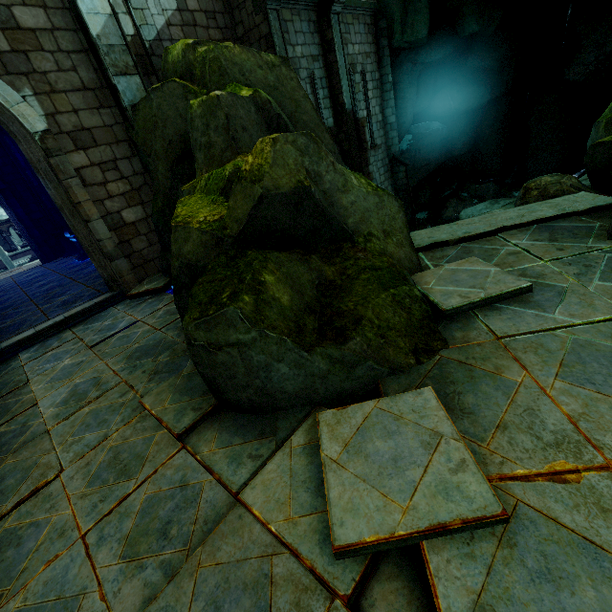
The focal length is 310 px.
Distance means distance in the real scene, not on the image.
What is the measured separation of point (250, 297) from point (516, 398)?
2.33 m

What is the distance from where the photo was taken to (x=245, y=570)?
1928mm

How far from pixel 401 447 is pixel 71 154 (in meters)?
8.05

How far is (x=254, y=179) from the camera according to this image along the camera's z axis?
349 centimetres

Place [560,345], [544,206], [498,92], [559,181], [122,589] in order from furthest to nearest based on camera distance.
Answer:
[498,92], [559,181], [544,206], [560,345], [122,589]

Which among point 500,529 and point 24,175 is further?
point 24,175

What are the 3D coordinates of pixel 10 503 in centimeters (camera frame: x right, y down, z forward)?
(-276, 185, 286)

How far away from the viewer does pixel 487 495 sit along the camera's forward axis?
1.79 meters

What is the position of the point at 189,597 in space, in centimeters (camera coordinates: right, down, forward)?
(-71, 179, 188)

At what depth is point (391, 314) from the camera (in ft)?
10.5

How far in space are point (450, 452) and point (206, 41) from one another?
27.9 feet

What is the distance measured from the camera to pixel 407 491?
6.30ft

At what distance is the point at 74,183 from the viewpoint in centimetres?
636

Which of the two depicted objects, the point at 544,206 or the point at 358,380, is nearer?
the point at 358,380

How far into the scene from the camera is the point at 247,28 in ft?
31.1

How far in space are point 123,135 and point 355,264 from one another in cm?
662

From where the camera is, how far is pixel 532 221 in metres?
4.89

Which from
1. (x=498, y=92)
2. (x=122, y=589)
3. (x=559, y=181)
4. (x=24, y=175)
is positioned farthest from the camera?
(x=498, y=92)

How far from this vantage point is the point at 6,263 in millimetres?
23109

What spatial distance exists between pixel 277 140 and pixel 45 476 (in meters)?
4.30

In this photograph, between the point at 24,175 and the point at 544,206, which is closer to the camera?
the point at 544,206

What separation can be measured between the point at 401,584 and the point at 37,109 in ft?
28.9

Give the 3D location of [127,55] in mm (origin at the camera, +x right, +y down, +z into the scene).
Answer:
(-3779, -5299, 6484)
